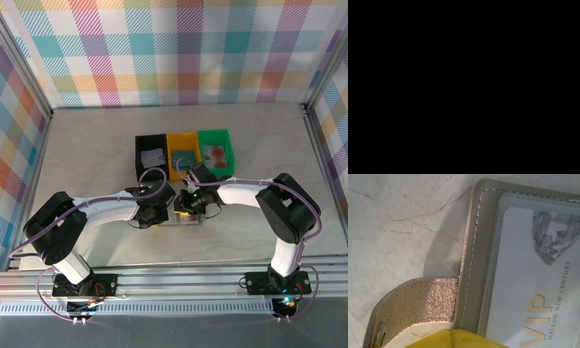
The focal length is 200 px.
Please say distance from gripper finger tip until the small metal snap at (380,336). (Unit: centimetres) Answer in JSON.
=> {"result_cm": 3.8}
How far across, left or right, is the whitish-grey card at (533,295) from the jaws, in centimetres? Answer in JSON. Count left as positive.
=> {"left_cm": -3.5}
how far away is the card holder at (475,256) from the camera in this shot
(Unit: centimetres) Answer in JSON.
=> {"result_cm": 7.9}
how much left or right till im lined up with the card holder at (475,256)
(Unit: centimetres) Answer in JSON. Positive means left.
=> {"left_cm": -0.9}
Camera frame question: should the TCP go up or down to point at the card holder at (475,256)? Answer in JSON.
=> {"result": "up"}
